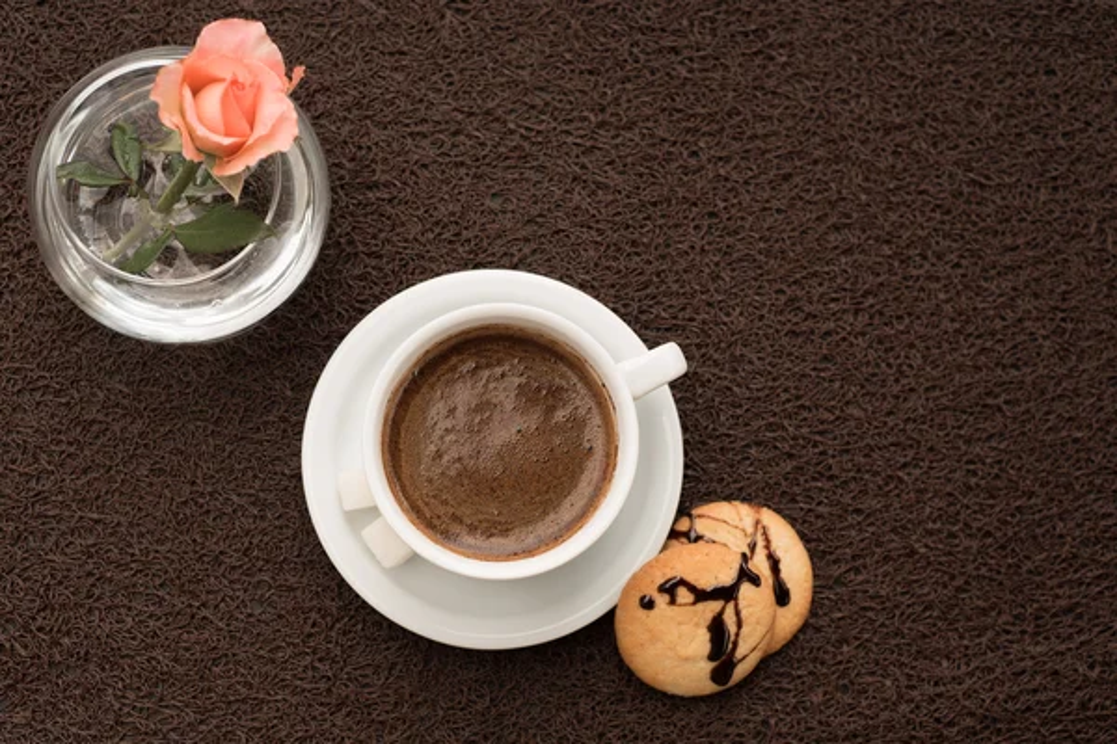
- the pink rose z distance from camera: 23.3 inches
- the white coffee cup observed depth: 26.1 inches
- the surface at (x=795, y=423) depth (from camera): 29.6 inches
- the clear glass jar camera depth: 26.6 inches
